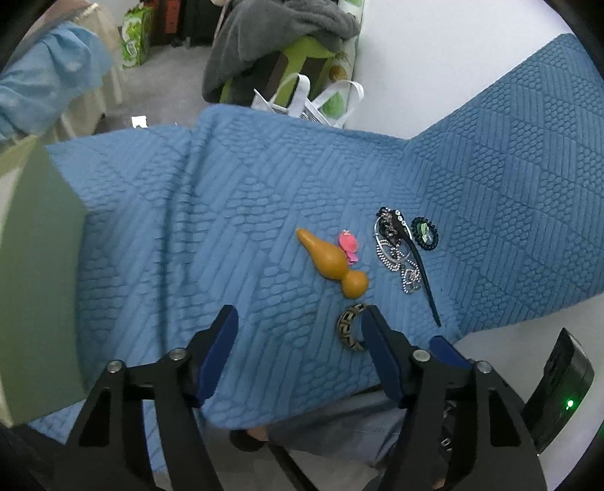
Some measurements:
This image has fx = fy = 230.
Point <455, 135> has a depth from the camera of 27.5 cm.
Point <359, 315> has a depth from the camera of 22.5 cm.
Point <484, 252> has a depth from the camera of 25.7 cm.
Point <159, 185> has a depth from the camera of 18.8 cm.
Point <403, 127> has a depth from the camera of 49.3 cm.
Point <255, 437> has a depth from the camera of 38.7 cm.
